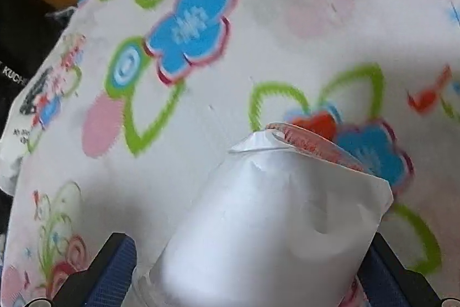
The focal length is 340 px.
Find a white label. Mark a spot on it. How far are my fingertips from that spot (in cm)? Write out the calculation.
Where the fingertips would meet: pixel (248, 242), depth ≈ 12.9 cm
White label: pixel (276, 240), depth ≈ 9.1 cm
Ahead = object depth - fingertip depth = 9.1 - 12.9 = -3.8 cm
Right of the fingertips ≈ 0.7 cm
Down from the fingertips ≈ -1.1 cm
Distance = sqrt(ahead^2 + right^2 + down^2) = sqrt((-3.8)^2 + 0.7^2 + (-1.1)^2) = 4.0 cm
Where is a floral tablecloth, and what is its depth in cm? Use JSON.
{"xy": [414, 58], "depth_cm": 15.6}
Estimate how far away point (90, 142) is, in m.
0.265
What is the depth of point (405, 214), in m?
0.139
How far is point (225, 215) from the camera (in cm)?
9.7
